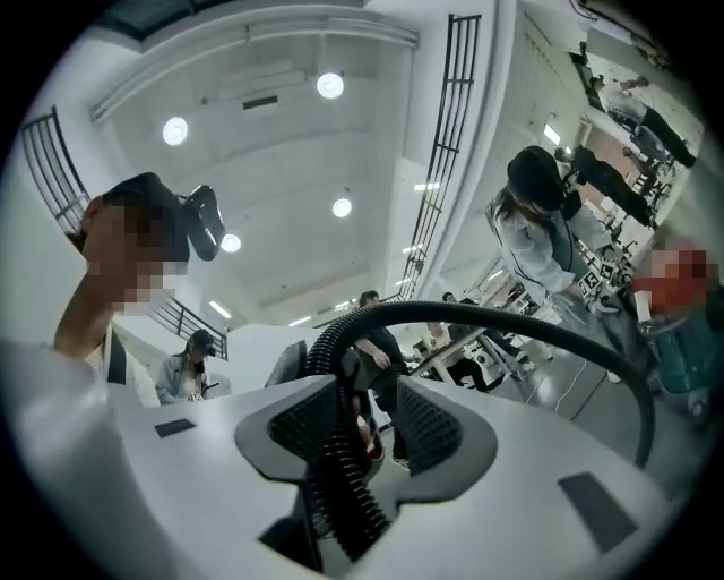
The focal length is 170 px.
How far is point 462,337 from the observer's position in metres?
1.413

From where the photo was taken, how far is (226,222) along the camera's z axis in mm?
3921
